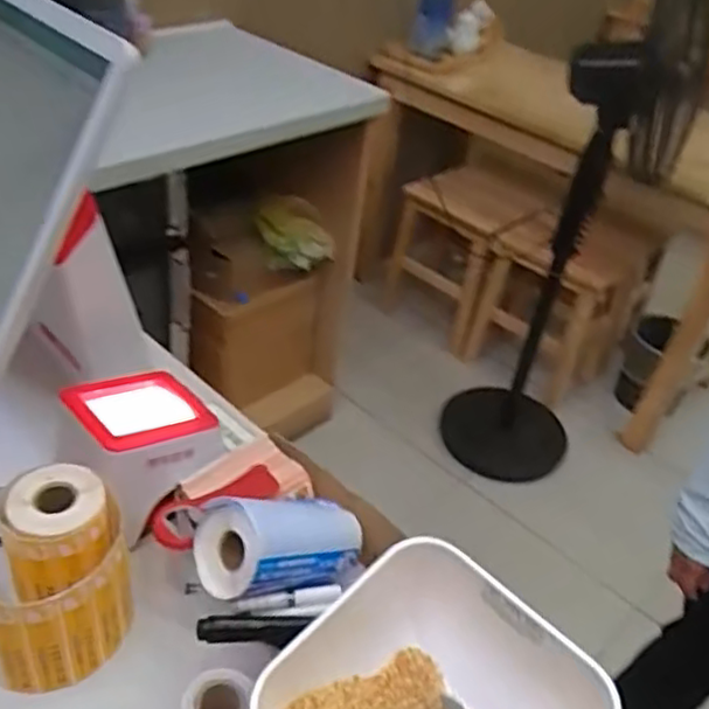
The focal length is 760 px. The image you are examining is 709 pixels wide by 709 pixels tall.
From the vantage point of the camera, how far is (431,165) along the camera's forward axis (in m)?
2.592

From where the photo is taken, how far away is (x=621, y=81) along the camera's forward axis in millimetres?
1445

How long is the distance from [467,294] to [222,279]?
0.821m

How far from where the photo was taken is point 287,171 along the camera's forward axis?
1547 mm

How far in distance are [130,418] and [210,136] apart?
2.528 ft

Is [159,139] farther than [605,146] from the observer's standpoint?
No

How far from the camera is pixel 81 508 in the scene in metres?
0.512

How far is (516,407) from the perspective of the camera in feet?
6.240

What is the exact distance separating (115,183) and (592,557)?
159.0cm

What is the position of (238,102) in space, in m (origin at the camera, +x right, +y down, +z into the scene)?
(-0.200, -0.435, 1.311)

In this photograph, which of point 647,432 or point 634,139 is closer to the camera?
point 634,139

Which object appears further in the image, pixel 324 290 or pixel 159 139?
pixel 324 290

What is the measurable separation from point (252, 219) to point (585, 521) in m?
1.228

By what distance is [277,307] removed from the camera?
1847 millimetres

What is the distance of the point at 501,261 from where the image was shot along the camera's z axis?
2.091 m

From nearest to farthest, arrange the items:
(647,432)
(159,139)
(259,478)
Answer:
(259,478) → (159,139) → (647,432)

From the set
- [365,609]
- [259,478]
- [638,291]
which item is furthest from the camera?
[638,291]

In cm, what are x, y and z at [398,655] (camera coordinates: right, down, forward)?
(3.1, 21.1, 53.1)

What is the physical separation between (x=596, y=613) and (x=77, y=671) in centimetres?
140.5

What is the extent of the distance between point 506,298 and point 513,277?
80 millimetres

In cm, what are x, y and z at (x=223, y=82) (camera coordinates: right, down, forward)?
(-22.3, -46.4, 129.7)

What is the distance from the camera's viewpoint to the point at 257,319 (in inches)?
72.79

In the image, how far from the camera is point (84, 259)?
0.622 m
